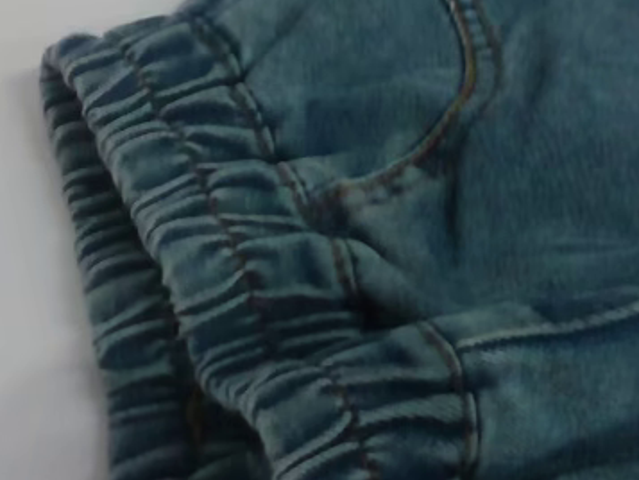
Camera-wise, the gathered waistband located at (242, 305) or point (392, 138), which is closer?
Should be the gathered waistband located at (242, 305).

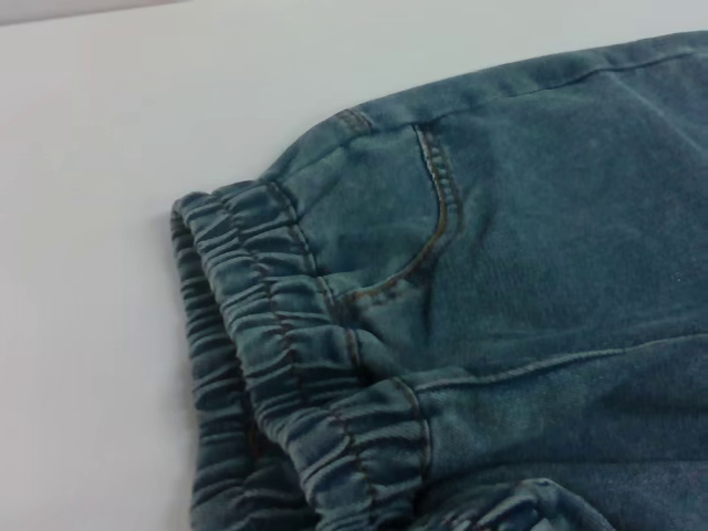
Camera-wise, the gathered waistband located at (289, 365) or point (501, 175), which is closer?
Should be the gathered waistband located at (289, 365).

